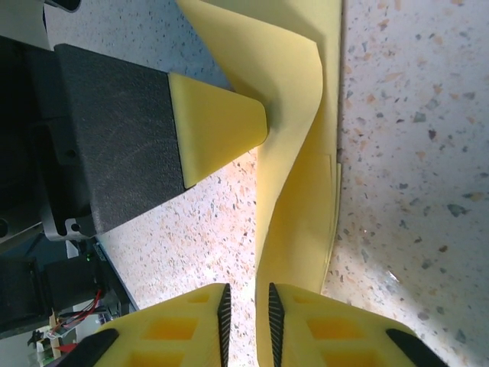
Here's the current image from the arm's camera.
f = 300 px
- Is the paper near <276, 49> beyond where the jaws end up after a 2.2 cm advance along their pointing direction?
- yep
